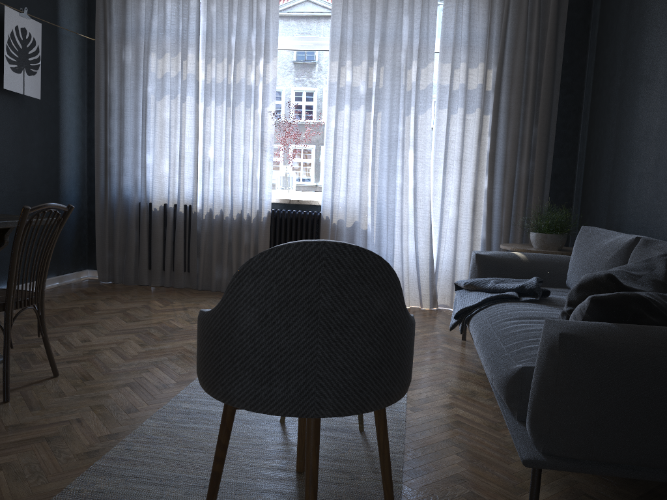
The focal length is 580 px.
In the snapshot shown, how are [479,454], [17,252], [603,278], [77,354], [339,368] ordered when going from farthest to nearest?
[77,354]
[17,252]
[479,454]
[603,278]
[339,368]

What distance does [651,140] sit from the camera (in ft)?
10.6

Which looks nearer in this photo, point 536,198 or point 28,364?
point 28,364

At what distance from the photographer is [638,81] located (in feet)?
11.4

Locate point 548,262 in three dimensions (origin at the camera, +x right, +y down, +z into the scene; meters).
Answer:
(1.31, 0.02, 3.51)

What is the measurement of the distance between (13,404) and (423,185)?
330 cm

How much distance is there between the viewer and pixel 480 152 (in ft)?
15.1

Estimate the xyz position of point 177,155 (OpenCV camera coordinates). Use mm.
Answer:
(-1362, -902, 5043)

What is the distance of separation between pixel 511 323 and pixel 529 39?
291 centimetres

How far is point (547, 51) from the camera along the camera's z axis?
4.44 metres

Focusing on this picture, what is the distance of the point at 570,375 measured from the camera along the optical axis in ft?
5.01

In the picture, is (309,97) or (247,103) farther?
(309,97)

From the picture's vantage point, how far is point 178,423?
7.34ft

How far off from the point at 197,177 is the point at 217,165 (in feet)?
0.68

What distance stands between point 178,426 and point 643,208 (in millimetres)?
2745

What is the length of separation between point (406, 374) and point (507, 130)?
3464mm

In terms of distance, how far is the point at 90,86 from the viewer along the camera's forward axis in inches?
205

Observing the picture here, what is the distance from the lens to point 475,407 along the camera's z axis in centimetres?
257

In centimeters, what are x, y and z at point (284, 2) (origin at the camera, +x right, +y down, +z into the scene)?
(-43, -226, 510)

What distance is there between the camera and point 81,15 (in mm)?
5078

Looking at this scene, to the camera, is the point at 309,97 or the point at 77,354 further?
the point at 309,97

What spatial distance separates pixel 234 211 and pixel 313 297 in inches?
144

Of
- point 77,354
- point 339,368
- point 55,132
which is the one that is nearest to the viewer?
point 339,368
